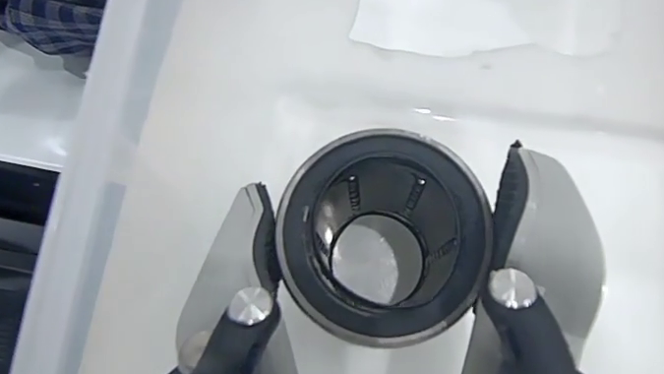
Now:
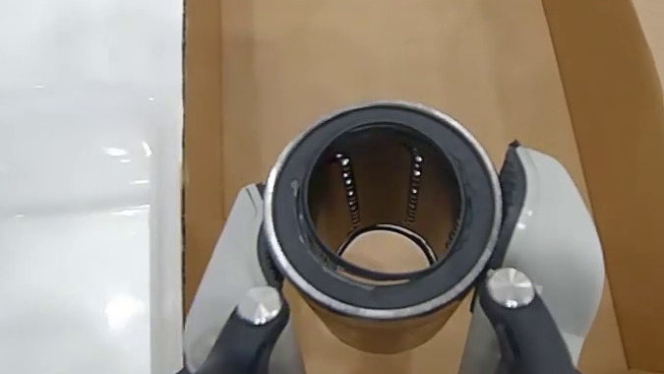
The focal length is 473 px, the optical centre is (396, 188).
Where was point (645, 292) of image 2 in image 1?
out of view
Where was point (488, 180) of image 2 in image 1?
moved
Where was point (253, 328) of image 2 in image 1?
on the gripper
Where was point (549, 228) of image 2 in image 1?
moved
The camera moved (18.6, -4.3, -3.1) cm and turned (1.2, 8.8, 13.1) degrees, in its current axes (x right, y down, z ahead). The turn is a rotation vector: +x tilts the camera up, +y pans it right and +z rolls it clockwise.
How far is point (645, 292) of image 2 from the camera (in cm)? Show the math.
Match in image 1: out of view, so can't triangulate
Depth ~ 23.0 cm
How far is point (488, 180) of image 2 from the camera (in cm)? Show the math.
Match in image 1: it moved, so can't triangulate
Depth ~ 10.7 cm
